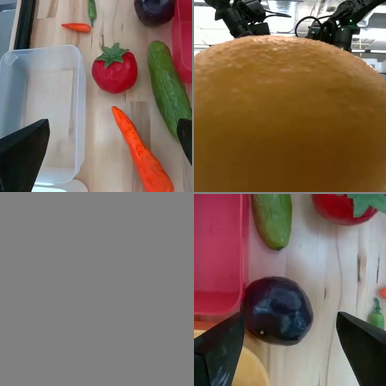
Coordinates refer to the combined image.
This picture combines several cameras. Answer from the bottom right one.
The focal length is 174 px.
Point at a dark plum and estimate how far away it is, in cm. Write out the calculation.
Pixel: (277, 309)
Edge pixels: (243, 301), (312, 320)
Span in pixels = √((312 − 243)² + (320 − 301)²) = 72 px
Real span ≈ 6.3 cm
Depth = focal length × real span ÷ span in pixels = 174 × 6.3 ÷ 72 = 15.2 cm
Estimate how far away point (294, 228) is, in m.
0.183
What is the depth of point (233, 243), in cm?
18.5
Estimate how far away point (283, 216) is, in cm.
15.2
